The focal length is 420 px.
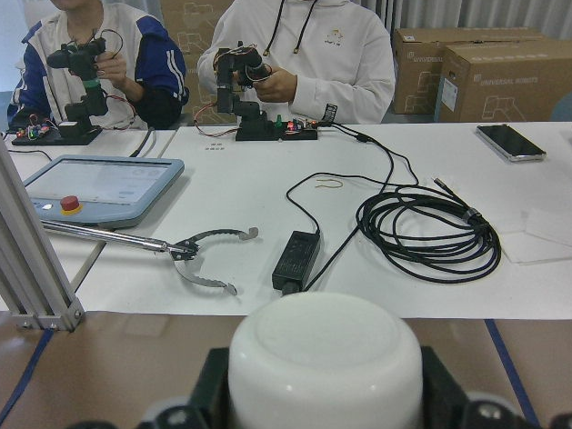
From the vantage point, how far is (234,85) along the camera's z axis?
3.507ft

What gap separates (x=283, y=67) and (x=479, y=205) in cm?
72.3

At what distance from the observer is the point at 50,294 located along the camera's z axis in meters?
0.431

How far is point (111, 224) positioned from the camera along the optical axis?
28.26 inches

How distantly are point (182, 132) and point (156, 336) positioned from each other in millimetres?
713

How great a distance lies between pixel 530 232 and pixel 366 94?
67.9 centimetres

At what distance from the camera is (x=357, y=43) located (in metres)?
1.224

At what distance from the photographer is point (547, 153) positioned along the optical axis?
89.3 centimetres

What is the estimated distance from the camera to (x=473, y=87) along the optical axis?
91.28 inches

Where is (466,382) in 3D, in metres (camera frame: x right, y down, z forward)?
(0.171, 0.158, 0.397)

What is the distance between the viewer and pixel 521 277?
0.605 m

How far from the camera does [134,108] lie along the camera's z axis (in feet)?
4.082

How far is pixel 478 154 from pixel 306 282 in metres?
0.530

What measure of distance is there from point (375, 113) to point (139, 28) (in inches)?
30.17

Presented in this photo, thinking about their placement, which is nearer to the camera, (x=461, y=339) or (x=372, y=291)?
(x=461, y=339)

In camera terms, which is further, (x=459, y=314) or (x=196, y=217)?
(x=196, y=217)

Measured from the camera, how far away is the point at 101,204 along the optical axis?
0.751 m

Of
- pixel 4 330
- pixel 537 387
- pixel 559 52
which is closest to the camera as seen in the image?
pixel 537 387

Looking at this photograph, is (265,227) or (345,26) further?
(345,26)

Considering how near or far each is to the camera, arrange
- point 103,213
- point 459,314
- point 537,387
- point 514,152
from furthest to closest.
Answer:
point 514,152
point 103,213
point 459,314
point 537,387

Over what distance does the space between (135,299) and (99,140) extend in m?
0.580

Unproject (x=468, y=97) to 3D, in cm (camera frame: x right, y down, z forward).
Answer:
(101.7, -65.0, 234.7)

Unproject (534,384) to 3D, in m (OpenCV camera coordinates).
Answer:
(0.232, 0.159, 0.391)
